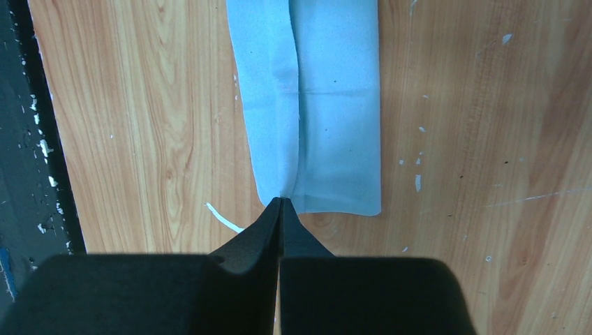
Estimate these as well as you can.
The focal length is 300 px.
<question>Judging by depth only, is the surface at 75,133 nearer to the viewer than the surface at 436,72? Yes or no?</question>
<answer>no</answer>
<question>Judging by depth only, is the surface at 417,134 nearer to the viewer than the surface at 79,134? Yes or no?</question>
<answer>yes</answer>
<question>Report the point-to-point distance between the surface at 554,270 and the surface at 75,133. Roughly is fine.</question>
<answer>27 cm</answer>
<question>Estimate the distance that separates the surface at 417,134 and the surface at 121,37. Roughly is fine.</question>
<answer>16 cm</answer>
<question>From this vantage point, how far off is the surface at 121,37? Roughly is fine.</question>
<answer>16 cm</answer>
